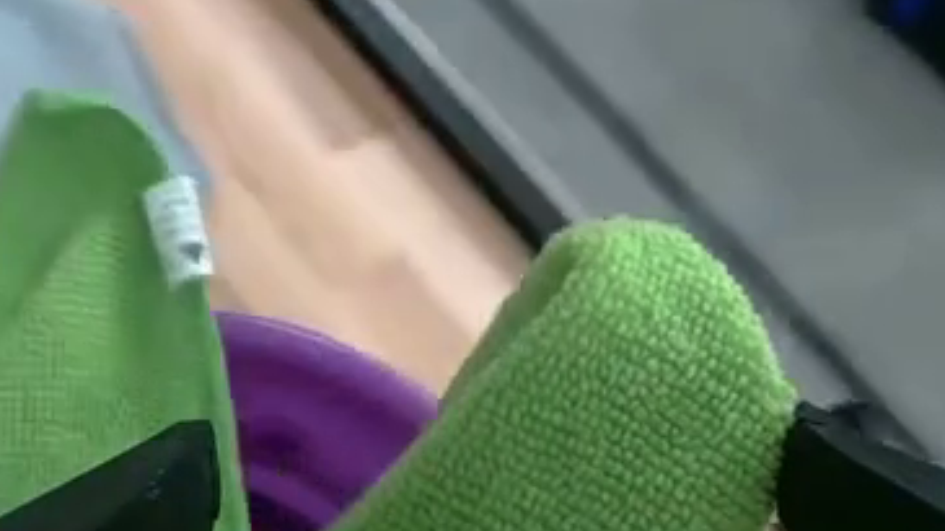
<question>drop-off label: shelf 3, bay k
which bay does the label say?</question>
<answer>bay k</answer>
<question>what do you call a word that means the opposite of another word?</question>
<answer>it's called an antonym.</answer>
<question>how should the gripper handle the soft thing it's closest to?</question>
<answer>pinch a fold of it firmly and lift it slowly so it doesn't slip or snag.</answer>
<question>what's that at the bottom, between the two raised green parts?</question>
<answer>it's a purple thing with a curved rim, maybe a bowl or bucket, partly hidden.</answer>
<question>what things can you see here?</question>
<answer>there's green textured cloth with a white tag, something purple with a curved rim, a light wood-look surface, a grey surface and the dark gripper tips.</answer>
<question>How far is the green cloth located at x=607, y=420 from the end of the gripper fingers? Use millimeters.</question>
<answer>15 millimeters</answer>
